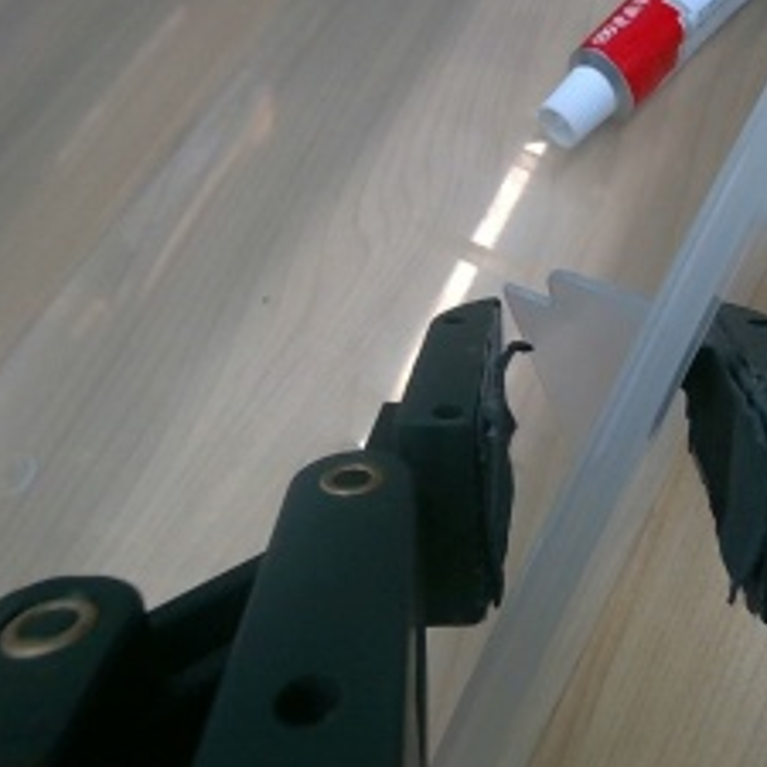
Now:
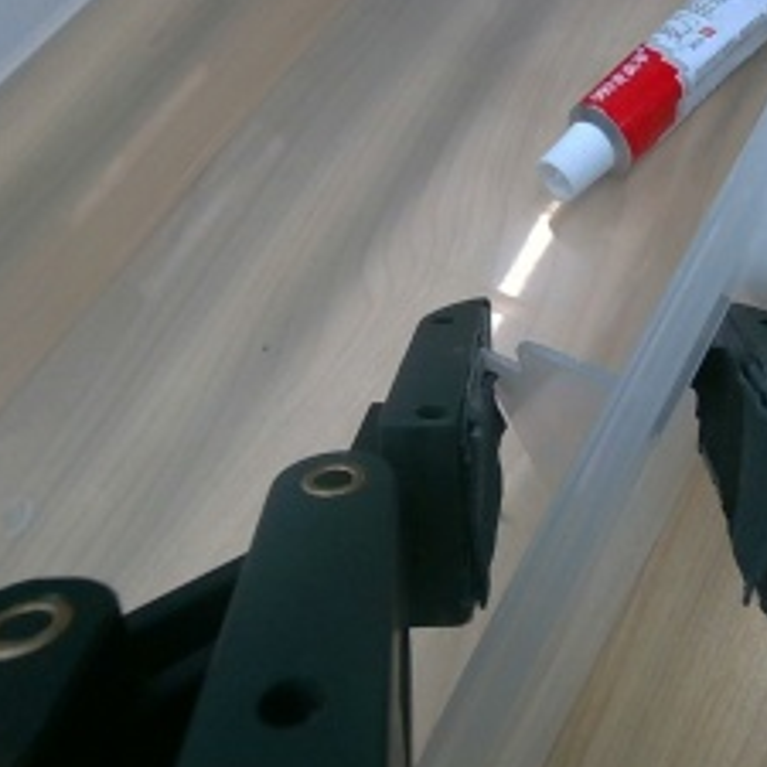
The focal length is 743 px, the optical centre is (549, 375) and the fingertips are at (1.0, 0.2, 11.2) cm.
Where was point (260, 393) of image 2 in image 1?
[261, 344]
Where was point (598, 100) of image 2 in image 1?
[599, 43]
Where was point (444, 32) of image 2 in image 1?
out of view
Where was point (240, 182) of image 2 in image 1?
[227, 131]
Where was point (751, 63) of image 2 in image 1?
[750, 5]
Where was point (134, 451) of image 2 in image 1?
[136, 407]
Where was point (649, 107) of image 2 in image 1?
[650, 51]
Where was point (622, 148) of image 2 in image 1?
[624, 93]
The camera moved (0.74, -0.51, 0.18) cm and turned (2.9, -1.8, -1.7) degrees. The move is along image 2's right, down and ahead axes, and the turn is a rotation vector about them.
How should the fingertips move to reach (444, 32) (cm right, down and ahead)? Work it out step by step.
Match in image 1: out of view, so can't triangulate
Estimated depth ≈ 24.4 cm
Right of the camera = (x - centre x) × depth / focal length = (444 - 549) × 24.4 / 743 = -3.4 cm
Down from the camera = (y - centre y) × depth / focal length = (32 - 375) × 24.4 / 743 = -11.3 cm
From the fingertips = (right, down, depth) - fingertips = (-3.4, -11.3, 24.4) - (1.0, 0.2, 11.2) = (-4.4, -11.5, 13.2) cm
If I closed now, would that point be between the fingertips? no
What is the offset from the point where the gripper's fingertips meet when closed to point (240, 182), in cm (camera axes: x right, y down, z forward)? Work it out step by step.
Match in image 1: (227, 131)
Lens distortion: small
Corrected for the turn = (227, 131) rotated by (-2.9, 1.8, 1.7) degrees = (266, 166)
Shift in x = 266 - 240 = 26 px
Pixels from centre = 266 - 549 = -283 px
Depth = (focal length × move right - pixels from centre × move ahead) / shift = (743 × 0.74 - (-283) × 0.18) / 26 = (549.82 - (-50.94)) / 26 = 600.76 / 26 = 23.1 cm
Right of the camera = (x - centre x) × depth / focal length = (240 - 549) × 23.1 / 743 = -9.6 cm
Down from the camera = (y - centre y) × depth / focal length = (182 - 375) × 23.1 / 743 = -6.0 cm
From the fingertips = (right, down, depth) - fingertips = (-9.6, -6.0, 23.1) - (1.0, 0.2, 11.2) = (-10.6, -6.2, 11.9) cm
If I closed now, would that point be between the fingertips? no
